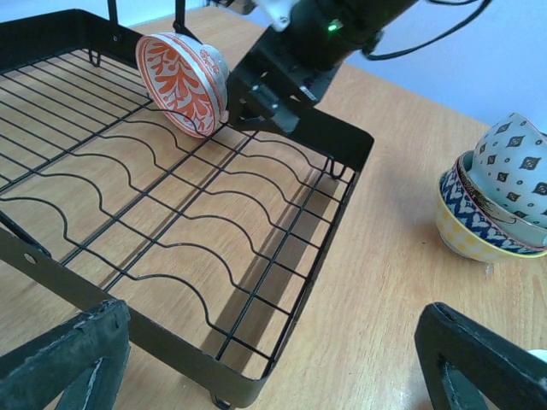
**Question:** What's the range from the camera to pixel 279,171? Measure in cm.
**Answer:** 39.2 cm

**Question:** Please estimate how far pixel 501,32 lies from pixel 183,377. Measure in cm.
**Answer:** 70.6 cm

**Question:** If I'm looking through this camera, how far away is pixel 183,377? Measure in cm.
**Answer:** 22.3 cm

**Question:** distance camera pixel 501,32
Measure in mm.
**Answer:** 572 mm

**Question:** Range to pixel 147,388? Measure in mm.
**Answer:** 214 mm

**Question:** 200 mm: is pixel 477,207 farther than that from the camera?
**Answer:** yes

